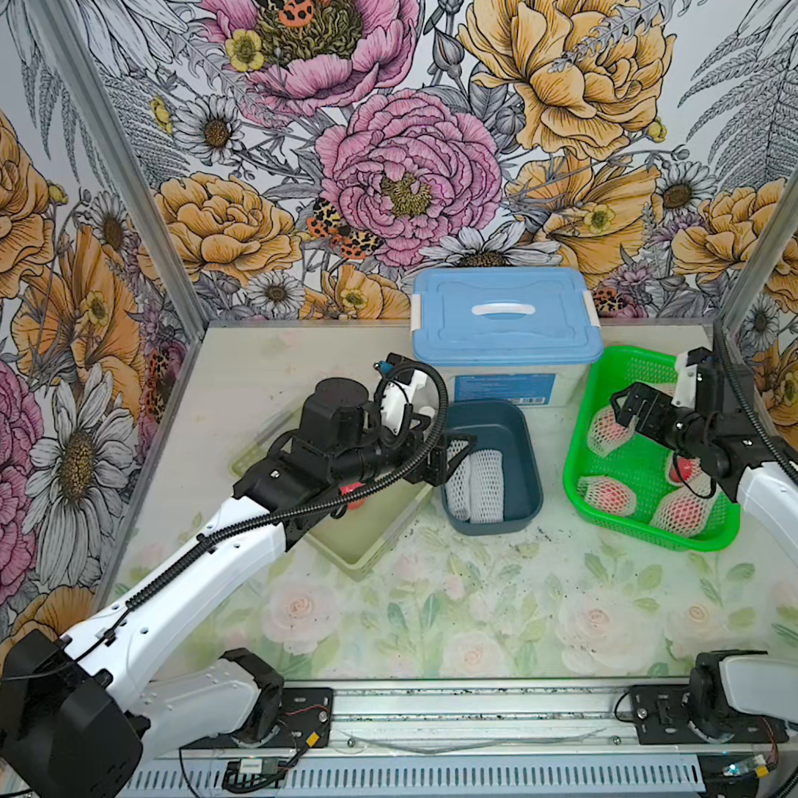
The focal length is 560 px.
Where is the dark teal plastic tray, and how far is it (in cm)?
(502, 427), 104.6 cm
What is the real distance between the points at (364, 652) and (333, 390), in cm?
44.8
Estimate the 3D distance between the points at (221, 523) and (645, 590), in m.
0.661
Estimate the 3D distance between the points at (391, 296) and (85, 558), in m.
0.739
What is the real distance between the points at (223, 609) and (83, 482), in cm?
30.2
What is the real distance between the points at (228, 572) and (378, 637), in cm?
40.9
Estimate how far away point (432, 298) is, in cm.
103.6
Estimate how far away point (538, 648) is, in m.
0.816
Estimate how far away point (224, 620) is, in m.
0.843
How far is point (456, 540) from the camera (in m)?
0.919
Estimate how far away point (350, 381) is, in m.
0.610
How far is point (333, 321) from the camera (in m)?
1.274
